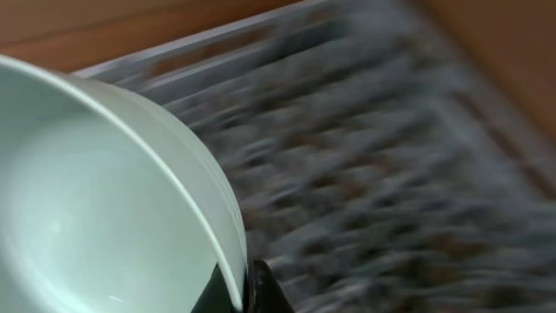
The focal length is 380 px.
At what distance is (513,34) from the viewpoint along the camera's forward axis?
54.8 cm

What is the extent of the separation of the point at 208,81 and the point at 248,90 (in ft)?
0.164

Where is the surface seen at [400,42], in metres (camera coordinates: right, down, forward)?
(0.155, -0.145, 0.492)

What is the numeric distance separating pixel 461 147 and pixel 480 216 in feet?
0.270

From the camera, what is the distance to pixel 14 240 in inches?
4.62

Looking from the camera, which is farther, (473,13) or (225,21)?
(473,13)

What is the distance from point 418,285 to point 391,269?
3.0cm

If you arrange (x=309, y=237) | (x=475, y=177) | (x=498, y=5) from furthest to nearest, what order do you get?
1. (x=498, y=5)
2. (x=475, y=177)
3. (x=309, y=237)

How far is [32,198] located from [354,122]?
0.388 m

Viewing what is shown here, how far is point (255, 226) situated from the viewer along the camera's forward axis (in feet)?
1.254

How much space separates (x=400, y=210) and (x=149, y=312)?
353 millimetres

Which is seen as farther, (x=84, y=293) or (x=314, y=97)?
(x=314, y=97)

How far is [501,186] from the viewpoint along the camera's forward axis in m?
0.457

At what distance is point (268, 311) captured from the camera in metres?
0.067

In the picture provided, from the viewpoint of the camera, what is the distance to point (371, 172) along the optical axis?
1.447ft

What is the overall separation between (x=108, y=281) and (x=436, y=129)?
0.450 meters

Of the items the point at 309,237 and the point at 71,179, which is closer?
the point at 71,179

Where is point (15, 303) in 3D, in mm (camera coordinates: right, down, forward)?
(-84, 47, 116)

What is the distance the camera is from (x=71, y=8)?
0.434m

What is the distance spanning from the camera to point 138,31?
48.9cm

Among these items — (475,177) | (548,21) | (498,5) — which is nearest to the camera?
(475,177)

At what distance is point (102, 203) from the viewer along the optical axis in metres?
0.120

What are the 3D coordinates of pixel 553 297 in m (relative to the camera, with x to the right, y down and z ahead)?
(0.274, 0.140, 0.414)
